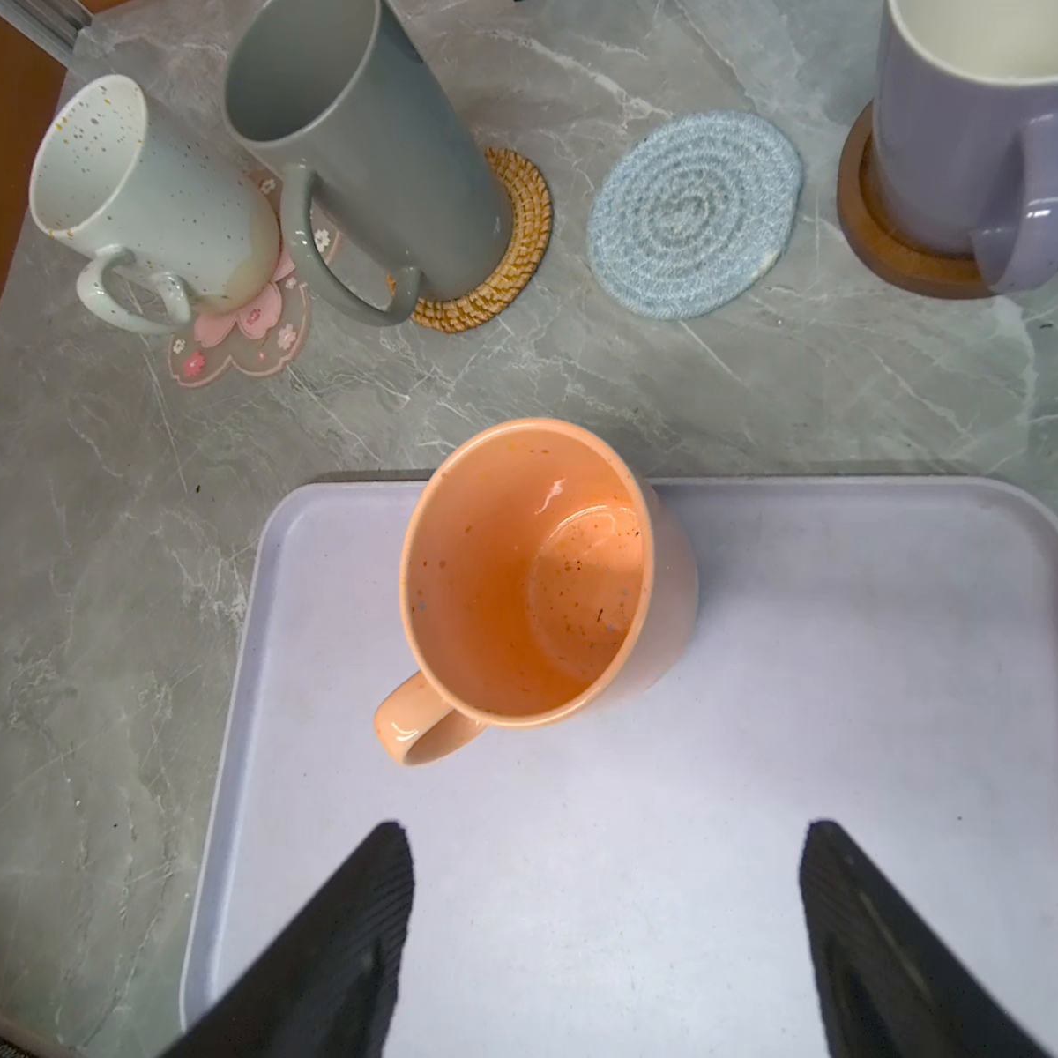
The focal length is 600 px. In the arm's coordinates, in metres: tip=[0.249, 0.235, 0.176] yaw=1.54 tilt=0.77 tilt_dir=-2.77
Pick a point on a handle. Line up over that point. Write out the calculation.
Handle: at (427, 729)
Spot straight below the gripper: (738, 735)
Gap right in the image ≈ -0.088 m
Gap up in the image ≈ 0.007 m
Image right, in the arm's axes = (cos(yaw), sin(yaw)) = (cos(1.54), sin(1.54)) = (0.031, 1.000)
Image up, in the arm's axes = (-sin(yaw), cos(yaw)) = (-1.000, 0.031)
Move = gap right × image right + gap up × image up = -0.088 × (0.031, 1.000) + 0.007 × (-1.000, 0.031) = (-0.010, -0.088) m
Goal = tip + move = (0.249, 0.235) + (-0.010, -0.088) = (0.239, 0.147) m
Distance to move = √((-0.010)² + (-0.088)²) = 0.089 m
Lined up already (within 0.02 m)? 0.089 ≥ 0.02, so no
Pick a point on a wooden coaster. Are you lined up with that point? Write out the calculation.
Wooden coaster: at (927, 273)
Spot straight below the gripper: (738, 735)
Gap right in the image ≈ 0.088 m
Gap up in the image ≈ 0.175 m
Image right, in the arm's axes = (cos(yaw), sin(yaw)) = (cos(1.54), sin(1.54)) = (0.031, 1.000)
Image up, in the arm's axes = (-sin(yaw), cos(yaw)) = (-1.000, 0.031)
Move = gap right × image right + gap up × image up = 0.088 × (0.031, 1.000) + 0.175 × (-1.000, 0.031) = (-0.172, 0.093) m
Goal = tip + move = (0.249, 0.235) + (-0.172, 0.093) = (0.077, 0.328) m
Distance to move = √((-0.172)² + 0.093²) = 0.196 m
Lined up (within 0.02 m)? 0.196 ≥ 0.02, so no
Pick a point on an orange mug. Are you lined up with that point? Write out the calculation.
Orange mug: at (545, 556)
Spot straight below the gripper: (738, 735)
Gap right in the image ≈ -0.082 m
Gap up in the image ≈ 0.073 m
Image right, in the arm's axes = (cos(yaw), sin(yaw)) = (cos(1.54), sin(1.54)) = (0.031, 1.000)
Image up, in the arm's axes = (-sin(yaw), cos(yaw)) = (-1.000, 0.031)
Move = gap right × image right + gap up × image up = -0.082 × (0.031, 1.000) + 0.073 × (-1.000, 0.031) = (-0.076, -0.080) m
Goal = tip + move = (0.249, 0.235) + (-0.076, -0.080) = (0.173, 0.155) m
Distance to move = √((-0.076)² + (-0.080)²) = 0.110 m
Lined up (within 0.02 m)? 0.110 ≥ 0.02, so no
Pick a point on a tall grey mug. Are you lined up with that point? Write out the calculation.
Tall grey mug: at (339, 112)
Spot straight below the gripper: (738, 735)
Gap right in the image ≈ -0.122 m
Gap up in the image ≈ 0.218 m
Image right, in the arm's axes = (cos(yaw), sin(yaw)) = (cos(1.54), sin(1.54)) = (0.031, 1.000)
Image up, in the arm's axes = (-sin(yaw), cos(yaw)) = (-1.000, 0.031)
Move = gap right × image right + gap up × image up = -0.122 × (0.031, 1.000) + 0.218 × (-1.000, 0.031) = (-0.222, -0.115) m
Goal = tip + move = (0.249, 0.235) + (-0.222, -0.115) = (0.027, 0.120) m
Distance to move = √((-0.222)² + (-0.115)²) = 0.250 m
Lined up (within 0.02 m)? 0.250 ≥ 0.02, so no
